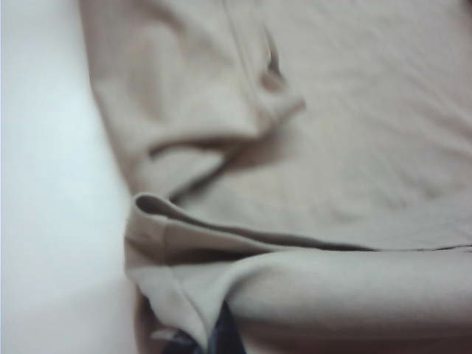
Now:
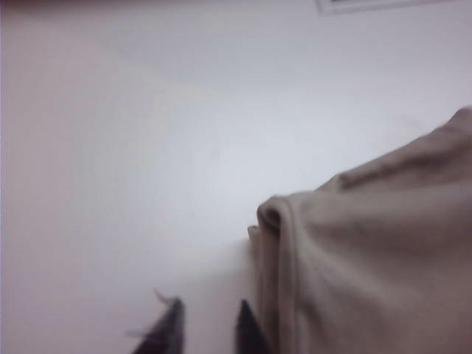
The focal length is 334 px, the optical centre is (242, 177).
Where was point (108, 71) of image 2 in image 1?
out of view
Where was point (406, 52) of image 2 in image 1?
out of view
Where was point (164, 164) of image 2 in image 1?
out of view
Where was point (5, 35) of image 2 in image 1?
out of view
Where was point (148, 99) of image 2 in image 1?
out of view
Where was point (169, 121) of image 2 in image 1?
out of view
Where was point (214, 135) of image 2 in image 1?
out of view
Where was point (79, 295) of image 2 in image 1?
out of view
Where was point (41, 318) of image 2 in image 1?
out of view
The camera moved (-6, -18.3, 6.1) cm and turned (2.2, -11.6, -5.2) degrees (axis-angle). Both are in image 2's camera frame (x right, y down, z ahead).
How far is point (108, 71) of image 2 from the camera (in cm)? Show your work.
Same point in image 1: out of view, so can't triangulate
Estimated depth ~ 27.8 cm
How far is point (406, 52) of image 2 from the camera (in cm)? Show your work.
Same point in image 1: out of view, so can't triangulate
Estimated depth ~ 28.8 cm
